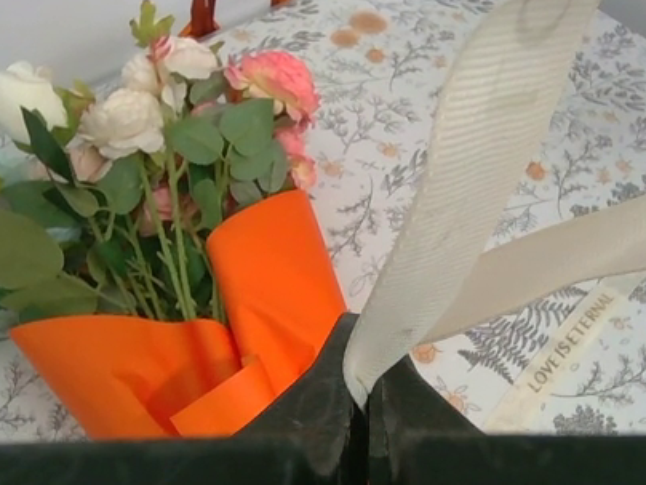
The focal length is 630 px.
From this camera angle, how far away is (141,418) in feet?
1.176

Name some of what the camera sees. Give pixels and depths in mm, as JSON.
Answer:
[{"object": "orange paper", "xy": [275, 284], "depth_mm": 391}]

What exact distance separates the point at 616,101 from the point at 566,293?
26.6 cm

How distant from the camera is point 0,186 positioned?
1.364 ft

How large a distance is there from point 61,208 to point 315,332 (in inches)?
7.36

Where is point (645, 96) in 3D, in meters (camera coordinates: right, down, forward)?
(0.343, -0.155, 0.646)

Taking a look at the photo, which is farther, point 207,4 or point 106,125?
point 207,4

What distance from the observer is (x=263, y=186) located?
454 millimetres

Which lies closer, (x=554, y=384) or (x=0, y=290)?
(x=0, y=290)

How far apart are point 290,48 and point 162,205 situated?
10.72 inches

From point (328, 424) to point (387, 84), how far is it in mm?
566

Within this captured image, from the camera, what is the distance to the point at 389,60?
0.639 metres

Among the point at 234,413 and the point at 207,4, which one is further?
the point at 207,4

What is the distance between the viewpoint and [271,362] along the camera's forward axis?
1.196 feet

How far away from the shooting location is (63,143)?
42.1 centimetres

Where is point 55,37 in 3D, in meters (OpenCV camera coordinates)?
(-0.228, -0.175, 0.550)

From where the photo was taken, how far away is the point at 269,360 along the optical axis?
36.5 centimetres

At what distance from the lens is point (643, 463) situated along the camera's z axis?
3.2 cm
